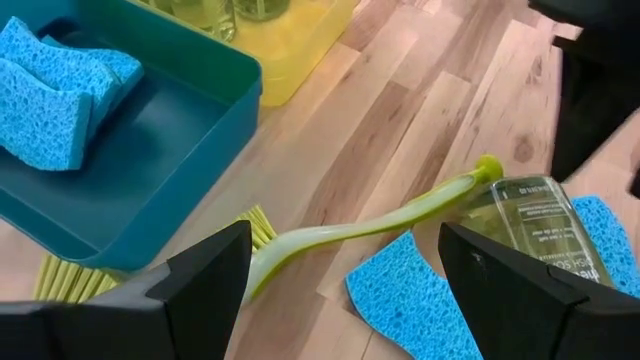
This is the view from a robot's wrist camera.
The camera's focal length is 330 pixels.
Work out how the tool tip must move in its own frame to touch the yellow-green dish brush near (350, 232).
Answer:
Right 11 millimetres / down 65 millimetres / forward 124 millimetres
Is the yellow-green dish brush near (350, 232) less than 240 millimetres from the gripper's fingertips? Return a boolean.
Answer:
True
